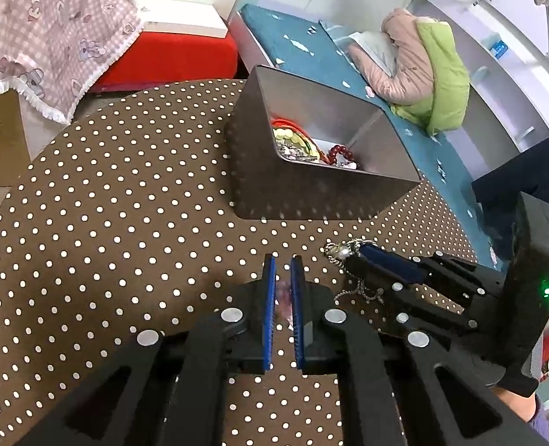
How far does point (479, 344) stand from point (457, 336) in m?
0.019

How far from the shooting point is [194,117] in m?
0.213

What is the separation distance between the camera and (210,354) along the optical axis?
0.211 feet

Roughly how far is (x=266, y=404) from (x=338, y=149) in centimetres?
24.2

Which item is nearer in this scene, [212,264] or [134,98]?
[212,264]

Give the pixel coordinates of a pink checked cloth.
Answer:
[27,1]

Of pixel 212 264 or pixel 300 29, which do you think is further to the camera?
pixel 300 29

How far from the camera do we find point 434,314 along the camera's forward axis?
14.2cm

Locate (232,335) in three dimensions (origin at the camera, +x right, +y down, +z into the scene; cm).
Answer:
(-1.3, 3.5, 7.7)

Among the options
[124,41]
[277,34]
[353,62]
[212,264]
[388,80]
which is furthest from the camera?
[353,62]

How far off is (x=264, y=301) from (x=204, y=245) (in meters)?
0.093

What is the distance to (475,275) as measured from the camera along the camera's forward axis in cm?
17.4

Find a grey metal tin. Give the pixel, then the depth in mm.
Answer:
[317, 193], 179 mm

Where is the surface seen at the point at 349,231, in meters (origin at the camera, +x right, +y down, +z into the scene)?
(0.067, 0.008, 0.235)

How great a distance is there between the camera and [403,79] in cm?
103.4

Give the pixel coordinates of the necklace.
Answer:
(341, 253)

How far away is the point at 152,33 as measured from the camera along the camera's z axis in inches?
30.30

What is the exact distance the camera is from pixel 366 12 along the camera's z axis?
1.280m

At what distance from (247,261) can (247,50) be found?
115.0 centimetres

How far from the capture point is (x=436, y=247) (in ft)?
0.960
